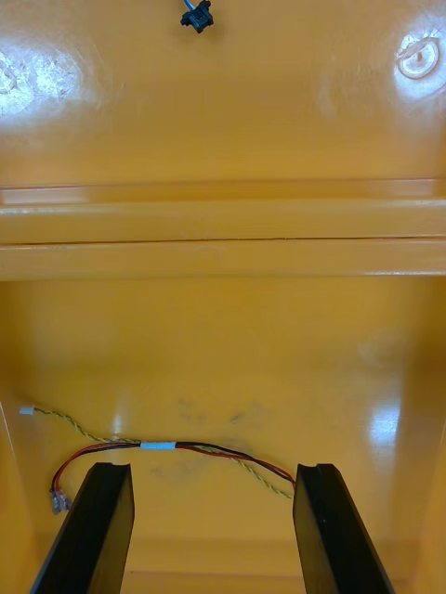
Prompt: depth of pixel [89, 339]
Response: The camera is 23 centimetres from pixel [89, 339].

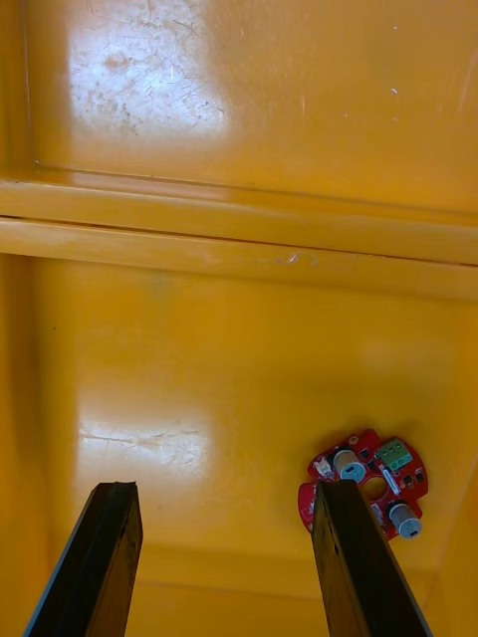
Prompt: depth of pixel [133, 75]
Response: The camera is 20 centimetres from pixel [133, 75].

